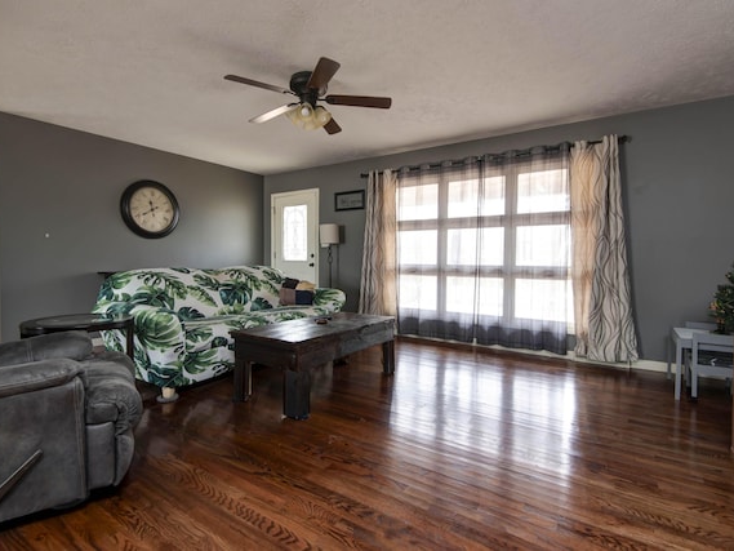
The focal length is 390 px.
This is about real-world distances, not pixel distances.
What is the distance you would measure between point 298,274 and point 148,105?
3092 mm

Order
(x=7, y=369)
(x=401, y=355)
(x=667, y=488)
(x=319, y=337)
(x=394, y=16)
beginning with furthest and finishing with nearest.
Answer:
(x=401, y=355) → (x=319, y=337) → (x=394, y=16) → (x=667, y=488) → (x=7, y=369)

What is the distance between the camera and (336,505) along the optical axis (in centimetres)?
161

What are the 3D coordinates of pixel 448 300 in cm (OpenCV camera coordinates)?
(95, 29, 463)

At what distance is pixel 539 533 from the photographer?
1.47m

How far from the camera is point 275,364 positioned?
2494 millimetres

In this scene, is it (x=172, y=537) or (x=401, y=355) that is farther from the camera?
(x=401, y=355)

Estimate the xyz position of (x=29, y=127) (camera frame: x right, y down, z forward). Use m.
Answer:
(-3.25, -1.42, 3.66)

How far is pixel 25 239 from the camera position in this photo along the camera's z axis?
3649 mm

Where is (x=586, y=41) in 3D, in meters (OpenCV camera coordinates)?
(1.34, -1.43, 2.45)

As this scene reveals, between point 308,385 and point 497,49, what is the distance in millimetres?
2458

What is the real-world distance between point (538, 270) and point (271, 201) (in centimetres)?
404

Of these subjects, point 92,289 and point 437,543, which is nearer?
point 437,543

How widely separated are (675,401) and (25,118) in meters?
6.00

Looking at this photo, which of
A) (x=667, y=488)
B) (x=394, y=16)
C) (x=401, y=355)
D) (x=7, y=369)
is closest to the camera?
(x=7, y=369)

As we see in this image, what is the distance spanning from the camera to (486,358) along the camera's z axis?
158 inches

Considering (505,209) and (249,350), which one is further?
(505,209)

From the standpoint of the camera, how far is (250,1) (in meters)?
2.04

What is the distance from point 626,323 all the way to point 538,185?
1.53m

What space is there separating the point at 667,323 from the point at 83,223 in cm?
582

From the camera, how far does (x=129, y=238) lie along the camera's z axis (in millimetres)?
4501

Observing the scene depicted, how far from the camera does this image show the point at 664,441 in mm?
2250

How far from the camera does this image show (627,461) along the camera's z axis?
6.65 ft
